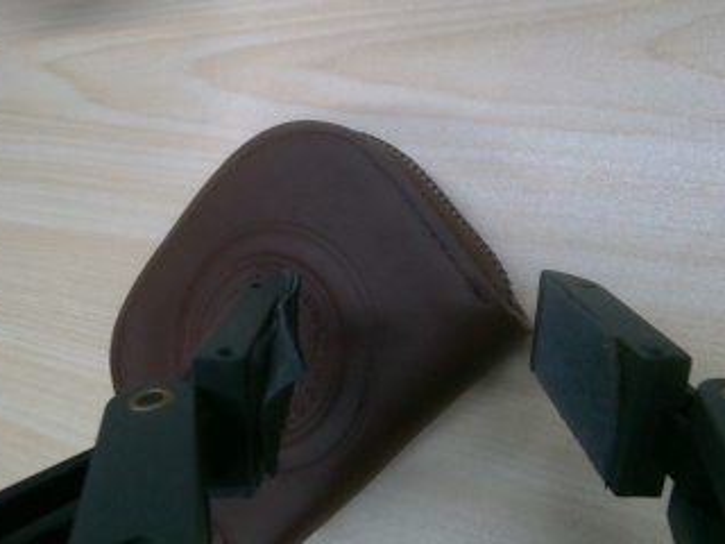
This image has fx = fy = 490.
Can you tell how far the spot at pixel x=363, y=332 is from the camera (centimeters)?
Its depth is about 11.7 centimeters.
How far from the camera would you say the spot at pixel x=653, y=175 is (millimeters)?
116 millimeters.
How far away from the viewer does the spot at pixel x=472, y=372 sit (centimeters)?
Around 11.0 centimeters.
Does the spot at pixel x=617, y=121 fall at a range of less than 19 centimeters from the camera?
Yes
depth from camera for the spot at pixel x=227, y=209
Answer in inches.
The spot at pixel x=227, y=209 sits about 5.5 inches away.
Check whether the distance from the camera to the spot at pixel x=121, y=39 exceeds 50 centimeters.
No
